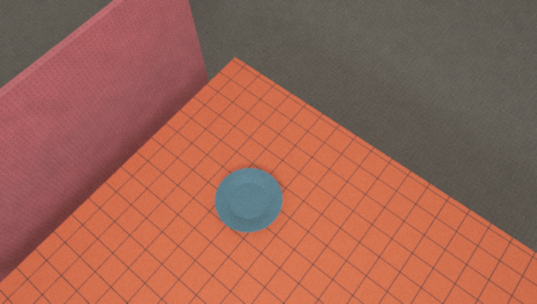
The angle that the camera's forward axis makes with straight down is 26 degrees.
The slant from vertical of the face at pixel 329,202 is 90 degrees.
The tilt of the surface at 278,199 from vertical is 78 degrees.
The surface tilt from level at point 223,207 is 14 degrees.
